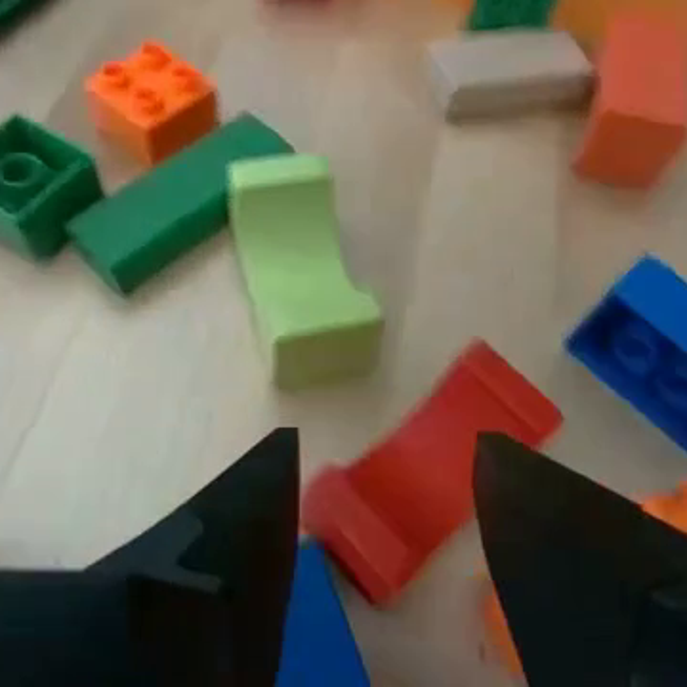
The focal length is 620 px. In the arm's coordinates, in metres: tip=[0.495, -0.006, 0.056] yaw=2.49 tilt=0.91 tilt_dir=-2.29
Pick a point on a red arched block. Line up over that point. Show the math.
Red arched block: at (434, 455)
Spot straight below the gripper: (347, 513)
Gap right in the image ≈ 0.023 m
Gap up in the image ≈ 0.018 m
Image right, in the arm's axes = (cos(yaw), sin(yaw)) = (cos(2.49), sin(2.49)) = (-0.795, 0.606)
Image up, in the arm's axes = (-sin(yaw), cos(yaw)) = (-0.606, -0.795)
Move = gap right × image right + gap up × image up = 0.023 × (-0.795, 0.606) + 0.018 × (-0.606, -0.795) = (-0.029, 0.000) m
Goal = tip + move = (0.495, -0.006) + (-0.029, 0.000) = (0.466, -0.006) m
Length of the move = √((-0.029)² + 0.000²) = 0.029 m
Already lined up (within 0.02 m)? 0.029 ≥ 0.02, so no
